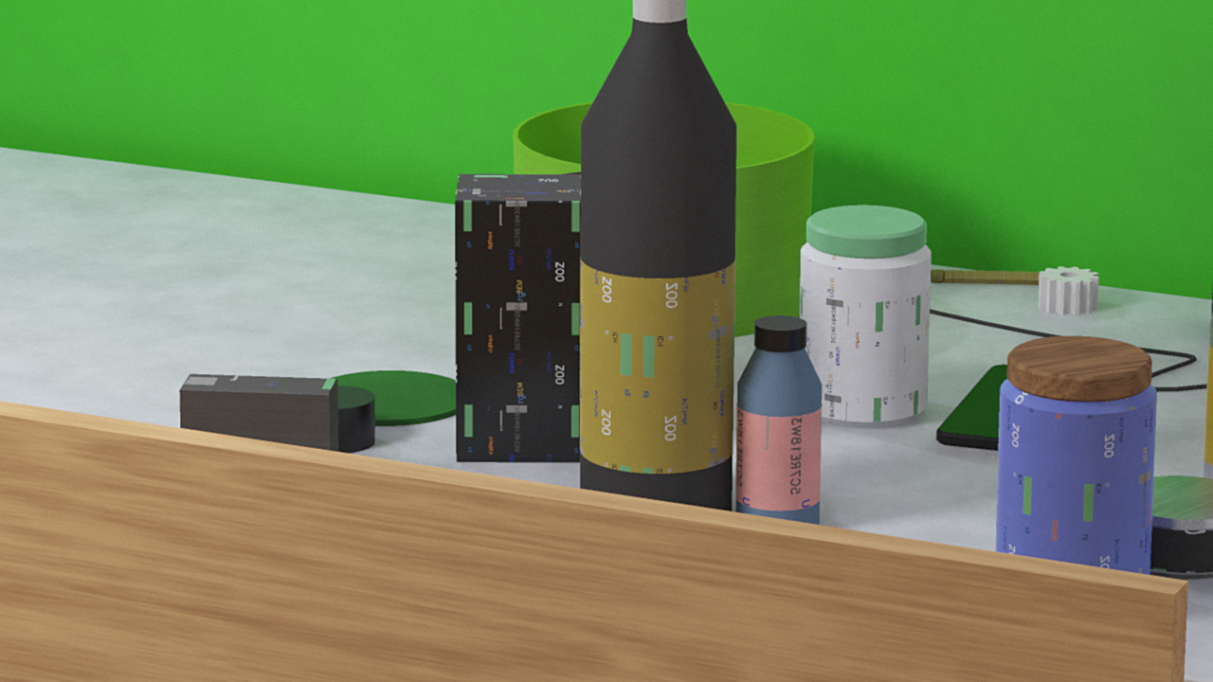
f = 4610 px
Prompt: the bottle at (658, 272) vs the pencil at (985, 277), which is further away
Answer in a sentence.
Response: Comparing the pencil at (985, 277) and the bottle at (658, 272), the more distant object is the pencil.

Prompt: point (344, 98) vs the jar at (867, 313), which is further away
Answer in a sentence.
Response: Comparing the jar at (867, 313) and point (344, 98), the more distant object is point (344, 98).

Prompt: the gear at (1068, 291) vs point (657, 321), which is further away
Answer in a sentence.
Response: Comparing point (657, 321) and the gear at (1068, 291), the more distant object is the gear at (1068, 291).

Prompt: point (88, 518) vs point (494, 401), which is further away
Answer in a sentence.
Response: Comparing point (494, 401) and point (88, 518), the more distant object is point (494, 401).

Prompt: Determine whether point (1139, 438) is positioned farther from the camera than point (215, 208). Reply YES or NO.
Response: NO

